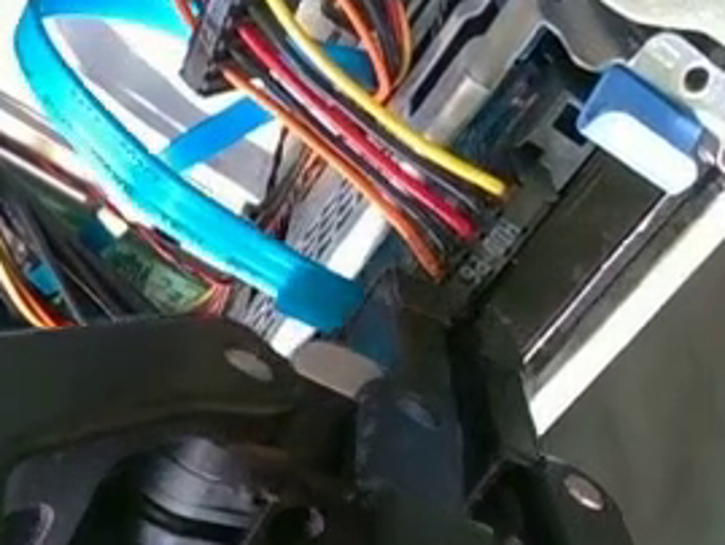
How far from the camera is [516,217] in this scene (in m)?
0.158

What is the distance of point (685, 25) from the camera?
13.0cm

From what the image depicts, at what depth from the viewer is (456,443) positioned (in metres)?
0.120

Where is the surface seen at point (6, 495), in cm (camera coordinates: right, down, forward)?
(-2.8, 1.7, 8.2)

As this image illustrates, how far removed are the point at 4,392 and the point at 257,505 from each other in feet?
0.098

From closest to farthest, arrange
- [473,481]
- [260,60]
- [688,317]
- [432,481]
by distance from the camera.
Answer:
[432,481]
[473,481]
[260,60]
[688,317]

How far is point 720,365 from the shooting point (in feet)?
0.769

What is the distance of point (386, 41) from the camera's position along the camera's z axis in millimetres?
190

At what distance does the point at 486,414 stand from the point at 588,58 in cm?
4.9

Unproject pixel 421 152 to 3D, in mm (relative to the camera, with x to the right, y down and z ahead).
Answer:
(8, -17, 155)

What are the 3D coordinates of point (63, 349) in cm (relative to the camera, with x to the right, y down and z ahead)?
(-2.8, 0.7, 10.1)

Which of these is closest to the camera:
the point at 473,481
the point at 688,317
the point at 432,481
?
the point at 432,481

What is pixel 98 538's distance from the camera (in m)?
0.105

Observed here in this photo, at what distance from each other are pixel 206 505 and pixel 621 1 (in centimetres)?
7.5

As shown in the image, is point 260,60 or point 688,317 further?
point 688,317

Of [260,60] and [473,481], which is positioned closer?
[473,481]

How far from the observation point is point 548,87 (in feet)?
0.500

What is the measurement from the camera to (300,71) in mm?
152

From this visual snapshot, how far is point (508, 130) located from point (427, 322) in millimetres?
30

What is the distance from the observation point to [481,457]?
0.133m

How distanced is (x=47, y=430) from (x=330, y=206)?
12.6cm

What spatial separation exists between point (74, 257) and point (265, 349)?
151 millimetres
